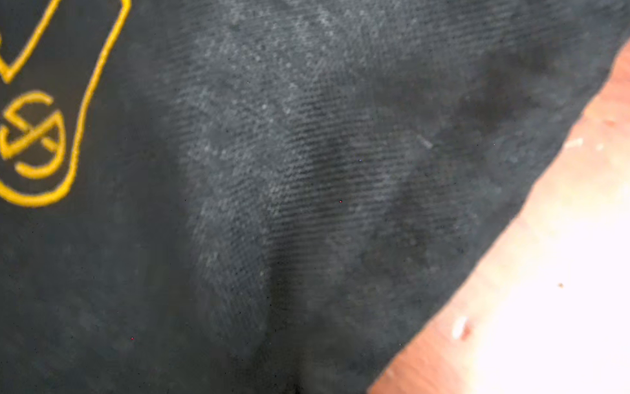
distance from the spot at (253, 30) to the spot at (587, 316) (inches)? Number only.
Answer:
3.8
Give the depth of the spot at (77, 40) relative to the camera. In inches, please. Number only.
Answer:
4.2
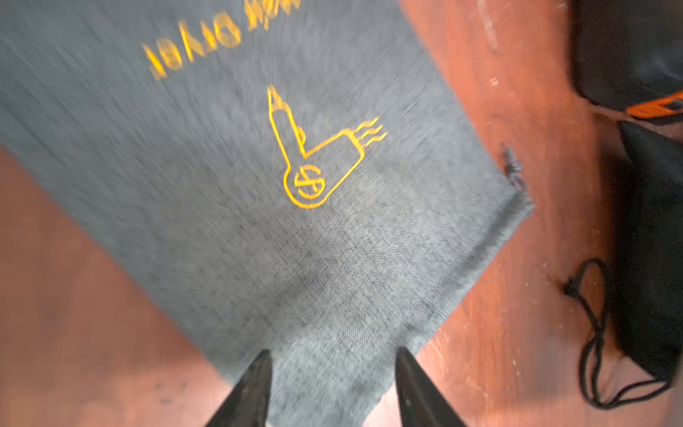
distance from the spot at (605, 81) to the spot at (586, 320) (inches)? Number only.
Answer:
7.3
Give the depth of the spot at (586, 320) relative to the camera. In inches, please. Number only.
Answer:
8.1
